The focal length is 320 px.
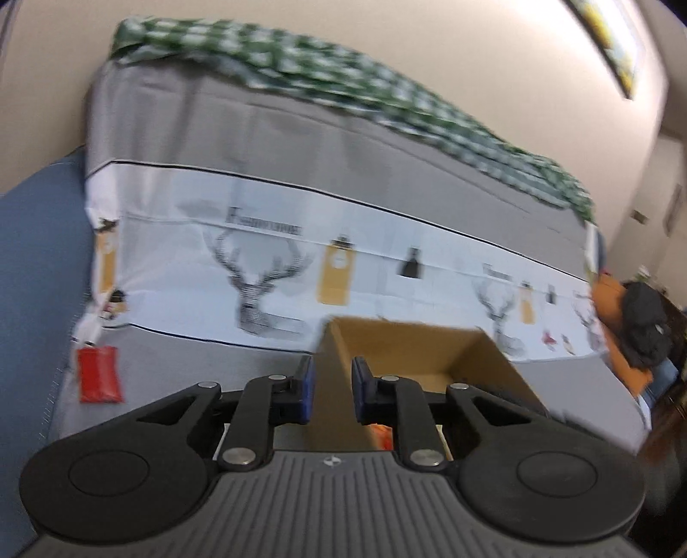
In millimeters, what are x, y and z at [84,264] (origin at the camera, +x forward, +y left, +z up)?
(322, 327, 31)

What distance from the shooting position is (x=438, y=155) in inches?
24.68

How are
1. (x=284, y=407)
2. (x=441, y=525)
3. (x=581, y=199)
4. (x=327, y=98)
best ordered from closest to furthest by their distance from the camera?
(x=441, y=525)
(x=284, y=407)
(x=327, y=98)
(x=581, y=199)

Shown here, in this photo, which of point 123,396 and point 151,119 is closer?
point 123,396

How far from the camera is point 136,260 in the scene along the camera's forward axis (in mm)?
462

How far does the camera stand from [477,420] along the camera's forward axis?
7.2 cm

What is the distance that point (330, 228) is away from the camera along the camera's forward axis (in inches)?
22.94

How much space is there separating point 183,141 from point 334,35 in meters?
0.44

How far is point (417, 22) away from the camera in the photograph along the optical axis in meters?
0.57

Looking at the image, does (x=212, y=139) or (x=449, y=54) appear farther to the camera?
(x=449, y=54)

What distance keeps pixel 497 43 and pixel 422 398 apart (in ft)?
3.44

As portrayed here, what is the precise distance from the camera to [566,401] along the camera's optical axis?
61.0 cm

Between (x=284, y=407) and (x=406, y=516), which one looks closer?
(x=406, y=516)

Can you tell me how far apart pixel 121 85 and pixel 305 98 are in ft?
1.04

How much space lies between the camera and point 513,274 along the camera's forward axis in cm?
80.6

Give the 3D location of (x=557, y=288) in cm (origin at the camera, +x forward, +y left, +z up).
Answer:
(92.1, -78.6, -0.2)

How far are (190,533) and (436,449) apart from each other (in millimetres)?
53

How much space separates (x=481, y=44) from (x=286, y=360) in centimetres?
95.7

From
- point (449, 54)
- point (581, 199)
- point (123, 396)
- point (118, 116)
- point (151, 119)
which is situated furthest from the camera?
point (581, 199)

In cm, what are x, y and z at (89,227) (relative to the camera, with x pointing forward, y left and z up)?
(33.5, 33.3, 8.3)

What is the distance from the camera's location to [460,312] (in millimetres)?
721

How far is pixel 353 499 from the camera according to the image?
49 millimetres

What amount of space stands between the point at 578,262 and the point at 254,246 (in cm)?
122.3
